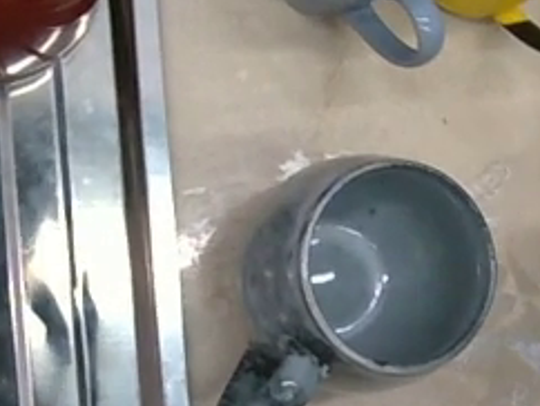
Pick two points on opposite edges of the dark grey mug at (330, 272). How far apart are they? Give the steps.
Physical size ≈ 8.4 cm
Opposite edges: (292, 180), (376, 384)
Size in the image = sqrt((376 - 292)^2 + (384 - 180)^2) = 221 px
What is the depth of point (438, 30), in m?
0.349
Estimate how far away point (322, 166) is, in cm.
33.8
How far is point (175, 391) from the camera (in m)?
0.368
